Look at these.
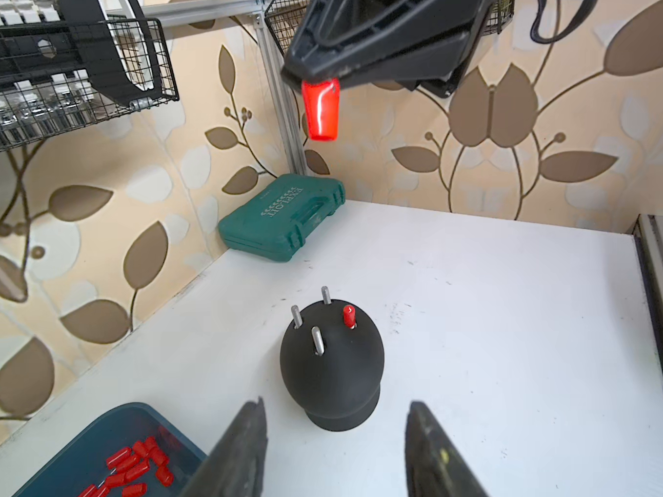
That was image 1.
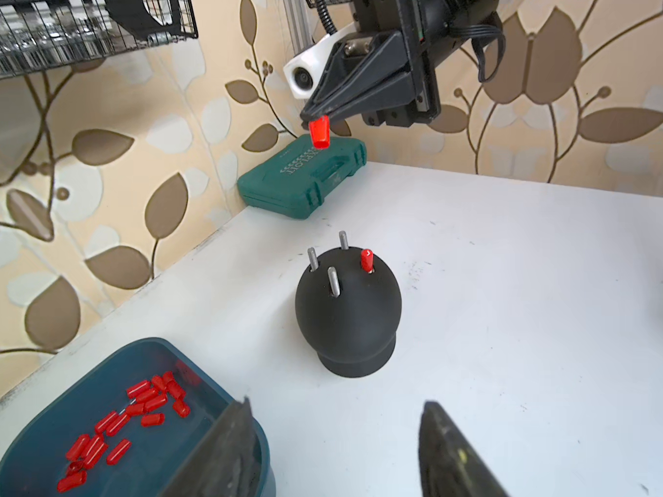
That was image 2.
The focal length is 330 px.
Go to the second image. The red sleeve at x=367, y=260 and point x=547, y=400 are 21.0 cm apart.
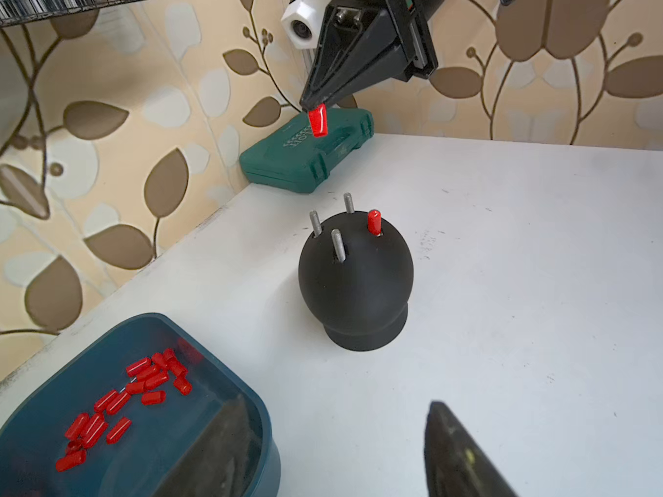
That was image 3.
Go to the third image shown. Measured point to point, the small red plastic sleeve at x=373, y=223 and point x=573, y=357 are 20.9 cm apart.
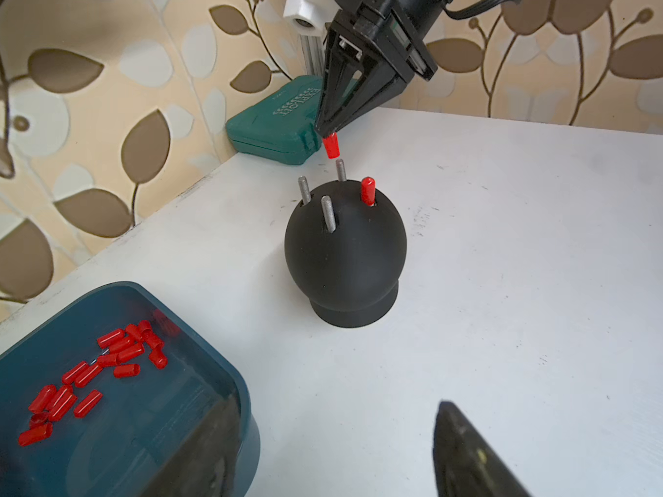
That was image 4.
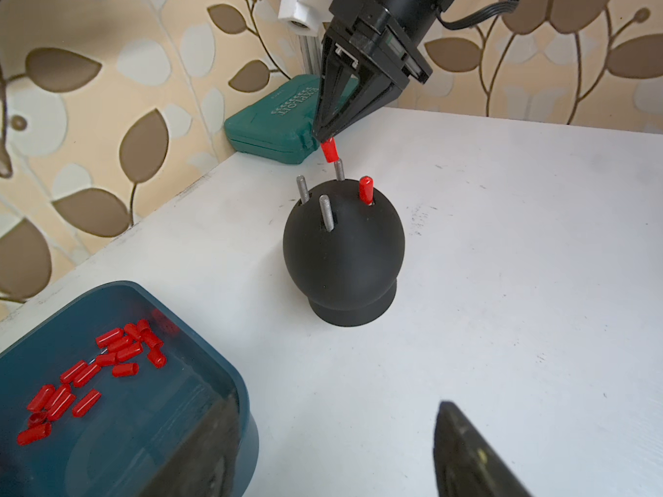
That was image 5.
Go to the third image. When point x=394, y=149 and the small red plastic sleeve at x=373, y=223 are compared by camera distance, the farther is point x=394, y=149.
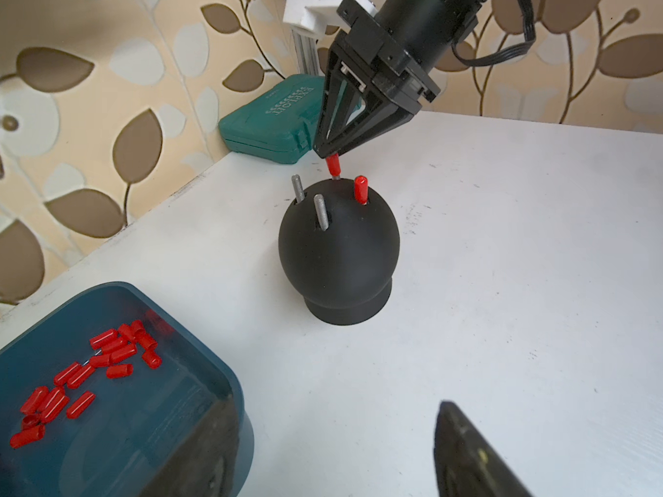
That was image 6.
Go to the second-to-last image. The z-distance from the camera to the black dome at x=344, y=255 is 26.4 cm.
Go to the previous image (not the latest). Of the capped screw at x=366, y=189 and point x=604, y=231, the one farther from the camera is point x=604, y=231.
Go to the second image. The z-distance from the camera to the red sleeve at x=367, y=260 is 32.2 cm.
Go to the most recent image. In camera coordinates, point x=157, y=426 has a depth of 29.3 cm.
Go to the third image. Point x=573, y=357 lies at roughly 29.1 cm from the camera.
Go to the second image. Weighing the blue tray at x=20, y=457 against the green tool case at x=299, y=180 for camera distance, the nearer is the blue tray.
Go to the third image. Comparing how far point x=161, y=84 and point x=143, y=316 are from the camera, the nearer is point x=143, y=316.
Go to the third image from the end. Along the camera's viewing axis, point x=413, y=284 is 34.9 cm out.
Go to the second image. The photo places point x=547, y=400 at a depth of 31.3 cm.
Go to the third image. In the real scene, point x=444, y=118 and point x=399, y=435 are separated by 60.2 cm, point to point.
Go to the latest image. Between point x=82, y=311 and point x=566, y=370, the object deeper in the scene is point x=82, y=311.
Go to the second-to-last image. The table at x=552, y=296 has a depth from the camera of 30.9 cm.
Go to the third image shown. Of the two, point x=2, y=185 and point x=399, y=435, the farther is point x=2, y=185.
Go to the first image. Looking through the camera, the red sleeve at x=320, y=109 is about 12.4 cm away.
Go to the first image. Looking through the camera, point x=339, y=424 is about 36.7 cm away.
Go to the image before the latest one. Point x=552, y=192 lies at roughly 40.5 cm from the camera.
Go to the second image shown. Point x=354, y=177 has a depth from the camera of 70.8 cm.
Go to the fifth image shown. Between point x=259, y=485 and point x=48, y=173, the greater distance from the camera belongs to point x=48, y=173.
